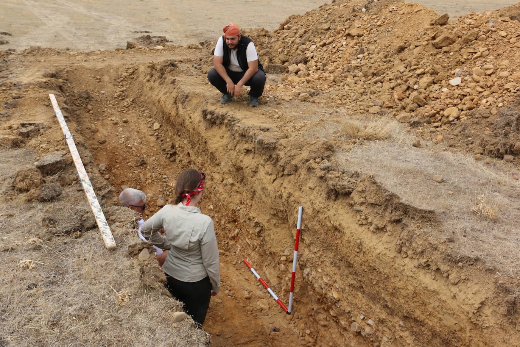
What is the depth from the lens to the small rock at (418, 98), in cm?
552.0
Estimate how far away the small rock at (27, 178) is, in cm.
396.3
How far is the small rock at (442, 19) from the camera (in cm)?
638.7
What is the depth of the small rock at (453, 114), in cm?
510.5
